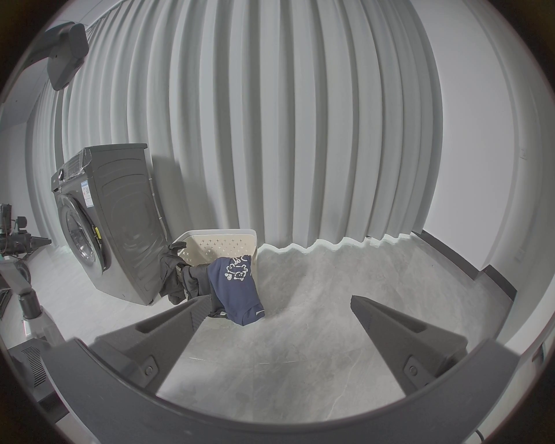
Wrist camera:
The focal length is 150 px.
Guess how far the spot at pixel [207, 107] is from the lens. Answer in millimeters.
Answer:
Around 712 mm.
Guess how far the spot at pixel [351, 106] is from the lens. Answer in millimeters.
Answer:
Around 721 mm.
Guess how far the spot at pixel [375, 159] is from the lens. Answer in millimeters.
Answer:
Around 869 mm.
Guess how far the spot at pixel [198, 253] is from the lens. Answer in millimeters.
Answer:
Around 740 mm.
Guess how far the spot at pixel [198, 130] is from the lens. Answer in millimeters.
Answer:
Around 808 mm.
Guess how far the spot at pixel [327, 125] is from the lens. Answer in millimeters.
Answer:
Around 839 mm.
